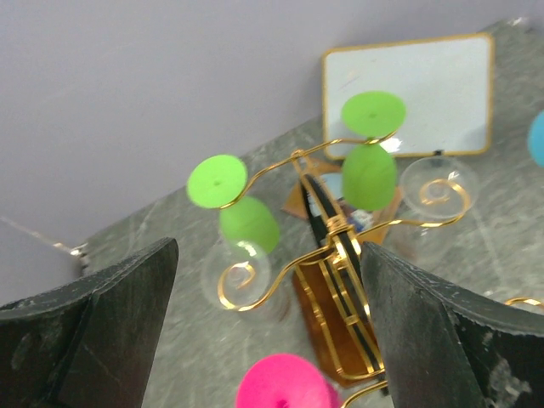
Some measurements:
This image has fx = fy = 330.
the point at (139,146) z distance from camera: 61 cm.
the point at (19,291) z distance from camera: 53 cm.
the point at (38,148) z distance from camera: 52 cm.
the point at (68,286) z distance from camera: 9 cm.
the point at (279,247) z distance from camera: 62 cm.
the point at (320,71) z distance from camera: 67 cm.
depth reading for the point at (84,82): 48 cm.
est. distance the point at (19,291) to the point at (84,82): 35 cm.
